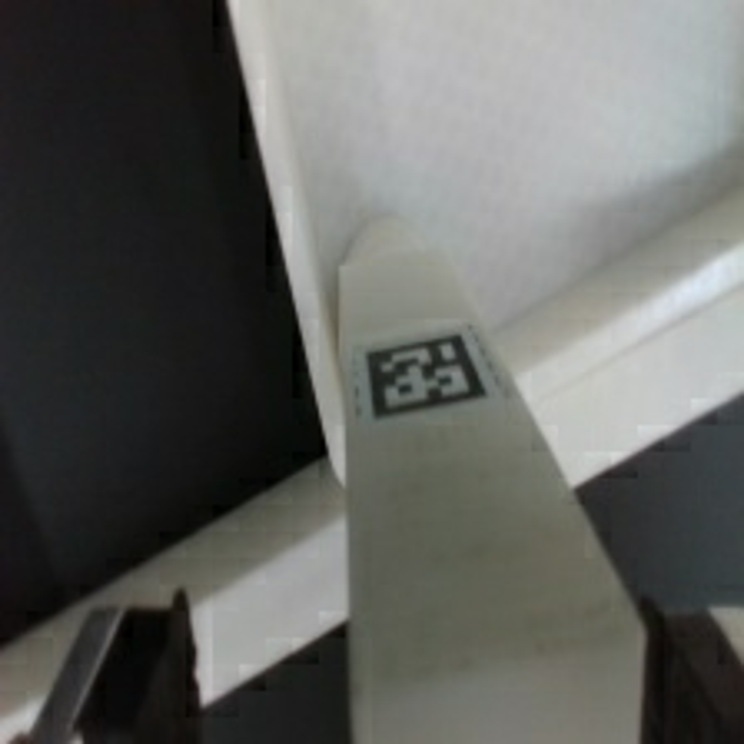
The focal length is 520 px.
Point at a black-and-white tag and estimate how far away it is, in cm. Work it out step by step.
Pixel: (423, 370)
Opposite edges: (371, 384), (472, 364)
Apparent span = sqrt((472 - 371)**2 + (384 - 364)**2) = 103 px
Real span ~ 1.9 cm
Depth = focal length * real span / apparent span = 520 * 1.9 / 103 = 9.6 cm
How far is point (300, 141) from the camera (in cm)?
16.7
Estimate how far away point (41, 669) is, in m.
0.177
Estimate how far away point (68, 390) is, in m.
0.178
